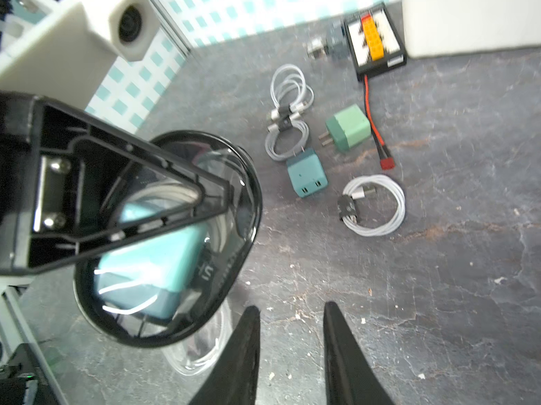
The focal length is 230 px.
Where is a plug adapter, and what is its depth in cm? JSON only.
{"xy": [349, 128], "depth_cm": 28.6}
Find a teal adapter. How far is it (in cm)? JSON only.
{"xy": [305, 173], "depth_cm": 28.4}
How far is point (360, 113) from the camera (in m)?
0.29
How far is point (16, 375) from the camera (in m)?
0.35
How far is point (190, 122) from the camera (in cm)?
50.6
